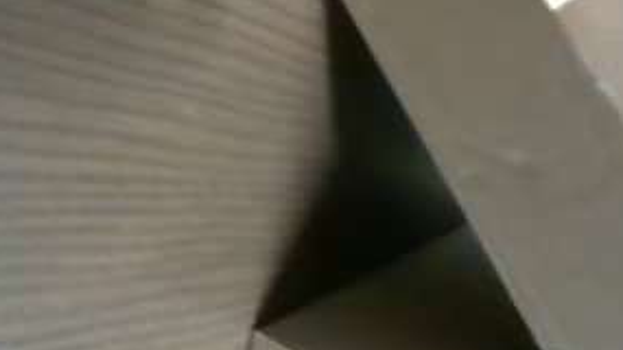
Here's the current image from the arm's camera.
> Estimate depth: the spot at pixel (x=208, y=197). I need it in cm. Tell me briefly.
The spot at pixel (x=208, y=197) sits 16.3 cm from the camera.
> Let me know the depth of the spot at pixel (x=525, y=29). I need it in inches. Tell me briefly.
In camera coordinates, the spot at pixel (x=525, y=29) has a depth of 5.8 in.
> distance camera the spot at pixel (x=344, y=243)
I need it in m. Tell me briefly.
The z-distance from the camera to the spot at pixel (x=344, y=243) is 0.235 m.
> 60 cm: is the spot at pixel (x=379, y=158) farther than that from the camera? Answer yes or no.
No
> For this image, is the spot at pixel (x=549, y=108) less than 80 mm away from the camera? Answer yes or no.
No
